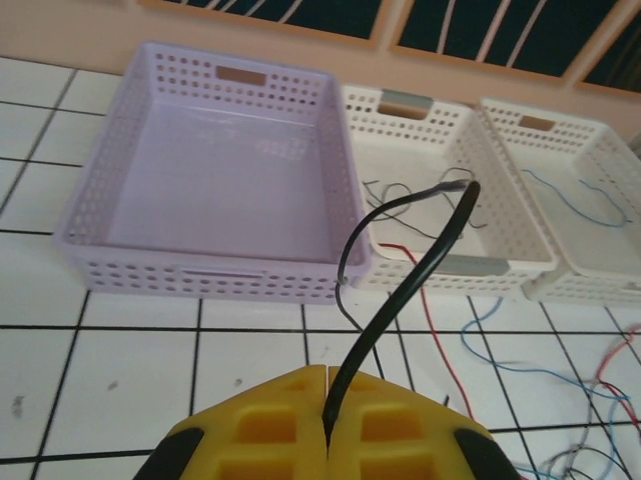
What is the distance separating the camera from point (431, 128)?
0.595 meters

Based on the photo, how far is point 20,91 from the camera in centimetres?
50.1

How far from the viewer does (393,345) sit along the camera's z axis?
1.303ft

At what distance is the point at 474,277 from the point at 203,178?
0.329 meters

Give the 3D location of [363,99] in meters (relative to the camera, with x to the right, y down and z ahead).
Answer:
(0.062, -0.199, 0.551)

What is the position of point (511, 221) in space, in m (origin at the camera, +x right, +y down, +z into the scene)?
(0.233, -0.025, 0.477)

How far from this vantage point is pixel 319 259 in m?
0.441

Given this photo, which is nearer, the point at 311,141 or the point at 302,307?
the point at 302,307

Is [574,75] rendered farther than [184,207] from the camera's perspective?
Yes

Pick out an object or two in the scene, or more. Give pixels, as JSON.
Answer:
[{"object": "thin black wire", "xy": [401, 290]}]

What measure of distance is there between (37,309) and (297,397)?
1.168 feet

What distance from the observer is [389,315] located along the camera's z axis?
0.238 feet

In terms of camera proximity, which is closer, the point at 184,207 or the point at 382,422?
the point at 382,422

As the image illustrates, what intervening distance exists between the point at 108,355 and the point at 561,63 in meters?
0.764

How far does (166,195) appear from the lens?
0.447 metres

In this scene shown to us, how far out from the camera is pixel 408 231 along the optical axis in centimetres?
50.1

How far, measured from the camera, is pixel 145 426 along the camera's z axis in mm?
302

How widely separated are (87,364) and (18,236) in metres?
0.155
